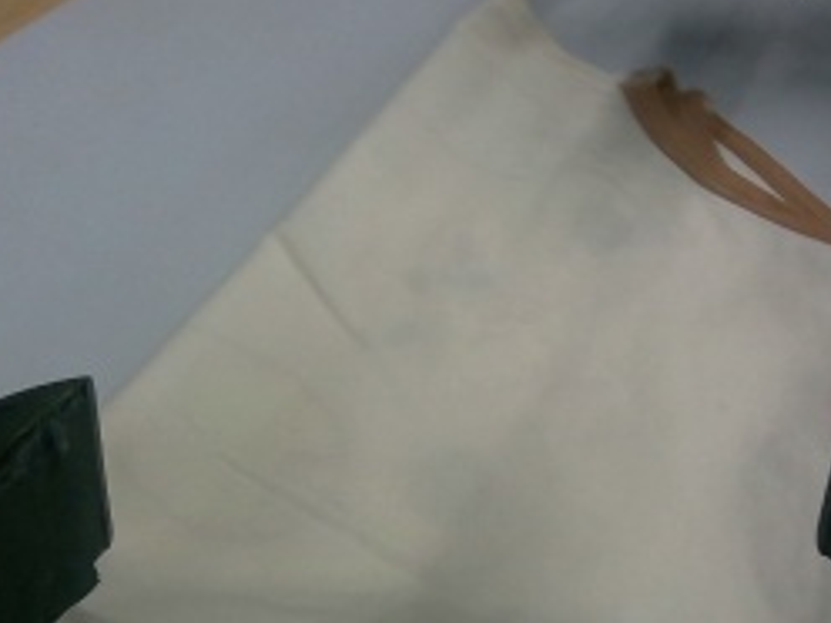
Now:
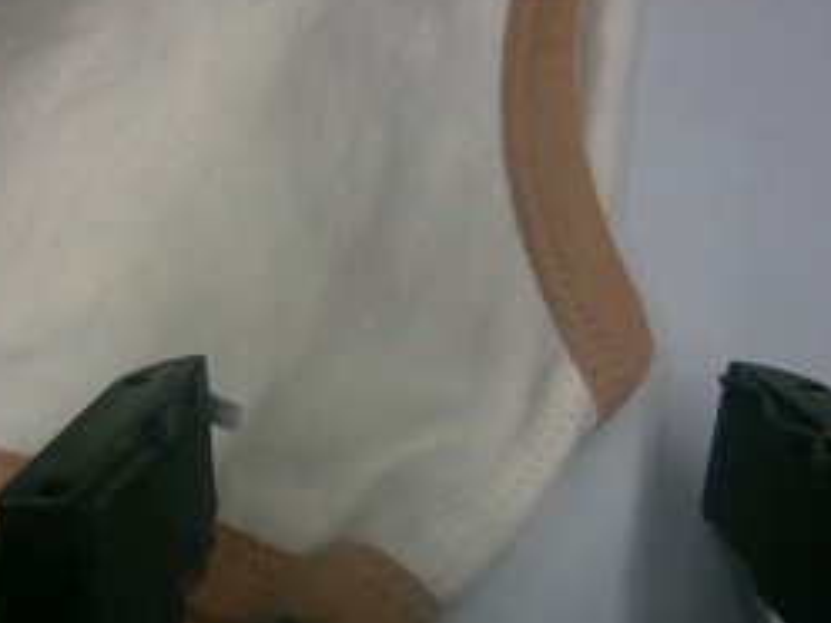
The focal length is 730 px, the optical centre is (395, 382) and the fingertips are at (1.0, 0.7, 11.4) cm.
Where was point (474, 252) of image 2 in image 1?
out of view
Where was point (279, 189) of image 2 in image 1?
[747, 567]
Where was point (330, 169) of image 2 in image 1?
[781, 564]
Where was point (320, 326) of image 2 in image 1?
out of view
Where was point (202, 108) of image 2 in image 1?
[689, 482]
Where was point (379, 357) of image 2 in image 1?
out of view
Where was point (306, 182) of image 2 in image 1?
[764, 567]
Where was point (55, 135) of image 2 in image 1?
[581, 463]
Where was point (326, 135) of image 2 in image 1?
[777, 536]
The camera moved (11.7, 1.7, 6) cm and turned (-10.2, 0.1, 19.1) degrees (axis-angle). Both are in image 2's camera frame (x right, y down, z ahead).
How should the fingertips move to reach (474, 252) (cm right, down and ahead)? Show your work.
Match in image 1: out of view, so can't triangulate
Depth ≈ 12.2 cm
Right of the camera = (x − centre x) × depth ÷ focal length = (474 − 395) × 12.2 ÷ 730 = 1.3 cm
Down from the camera = (y − centre y) × depth ÷ focal length = (252 − 382) × 12.2 ÷ 730 = -2.2 cm
From the fingertips = (right, down, depth) − fingertips = (1.3, -2.2, 12.2) − (1.0, 0.7, 11.4) = (0.3, -2.9, 0.8) cm
Between the fingers? no
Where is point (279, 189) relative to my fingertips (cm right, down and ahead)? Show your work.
Match in image 1: (747, 567)
Lens distortion: small
With the camera's turn undone = (747, 567) rotated by (10.2, -0.1, -19.1) degrees = (760, 314)
Disparity in x = 760 − 279 = 481 px
Pixels from centre = 760 − 395 = 365 px
Depth = (focal length × move right − pixels from centre × move ahead) ÷ disparity = (730 × 11.7 − 365 × 6) ÷ 481 = (8541 − 2190) ÷ 481 = 6351 ÷ 481 = 13.2 cm
Right of the camera = (x − centre x) × depth ÷ focal length = (279 − 395) × 13.2 ÷ 730 = -2.1 cm
Down from the camera = (y − centre y) × depth ÷ focal length = (189 − 382) × 13.2 ÷ 730 = -3.5 cm
From the fingertips = (right, down, depth) − fingertips = (-2.1, -3.5, 13.2) − (1.0, 0.7, 11.4) = (-3.1, -4.2, 1.8) cm
Between the fingers? no
